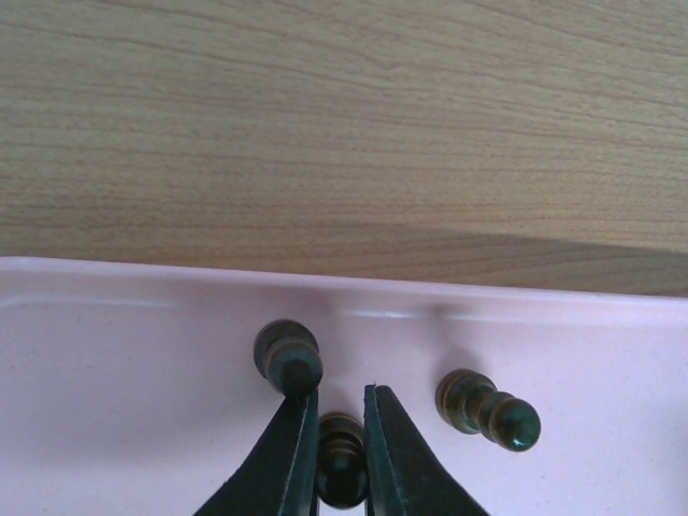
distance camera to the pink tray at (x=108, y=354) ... 96 mm
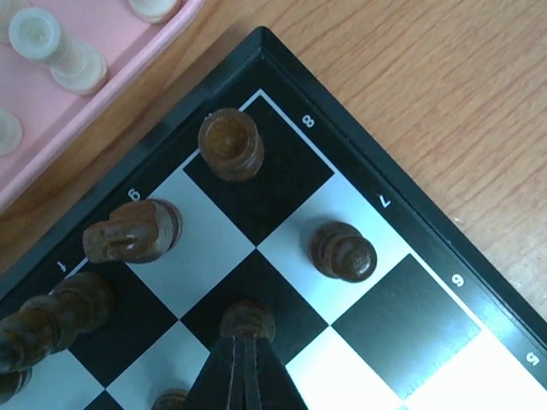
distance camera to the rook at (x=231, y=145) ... 92 mm
